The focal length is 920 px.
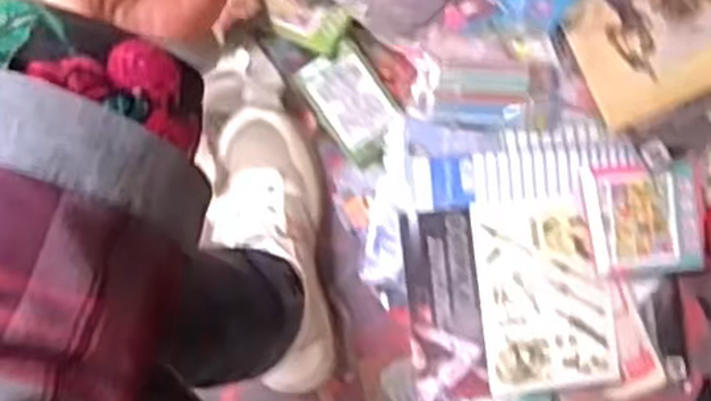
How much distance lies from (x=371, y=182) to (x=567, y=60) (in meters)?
0.197

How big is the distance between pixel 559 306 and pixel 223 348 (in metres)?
0.282

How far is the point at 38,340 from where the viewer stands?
0.301 metres

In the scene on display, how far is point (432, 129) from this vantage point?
2.545 feet

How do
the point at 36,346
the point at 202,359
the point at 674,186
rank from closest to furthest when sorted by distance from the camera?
the point at 36,346 < the point at 202,359 < the point at 674,186

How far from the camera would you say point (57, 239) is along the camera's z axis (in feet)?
1.003

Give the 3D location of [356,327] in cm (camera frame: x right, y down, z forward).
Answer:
(0.2, 11.1, 81.0)

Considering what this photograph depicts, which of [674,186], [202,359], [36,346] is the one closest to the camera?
[36,346]

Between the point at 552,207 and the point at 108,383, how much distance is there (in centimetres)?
50.6

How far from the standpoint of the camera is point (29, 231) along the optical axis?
1.002 ft

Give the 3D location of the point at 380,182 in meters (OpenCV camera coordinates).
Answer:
(0.022, -0.015, 0.781)

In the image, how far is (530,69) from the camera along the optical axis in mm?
765

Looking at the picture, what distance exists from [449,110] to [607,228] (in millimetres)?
166

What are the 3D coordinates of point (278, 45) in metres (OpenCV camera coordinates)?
(-0.063, -0.131, 0.801)

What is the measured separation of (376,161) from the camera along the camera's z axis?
788 millimetres

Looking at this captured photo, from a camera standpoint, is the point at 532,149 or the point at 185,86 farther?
the point at 532,149

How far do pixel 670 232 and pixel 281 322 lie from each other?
32.7cm

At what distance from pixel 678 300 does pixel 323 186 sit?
32.1cm

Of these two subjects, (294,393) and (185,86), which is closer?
(185,86)

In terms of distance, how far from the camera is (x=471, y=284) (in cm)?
76.2

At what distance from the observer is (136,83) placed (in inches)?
12.57

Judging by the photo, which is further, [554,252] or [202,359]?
[554,252]

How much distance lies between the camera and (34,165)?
0.307m
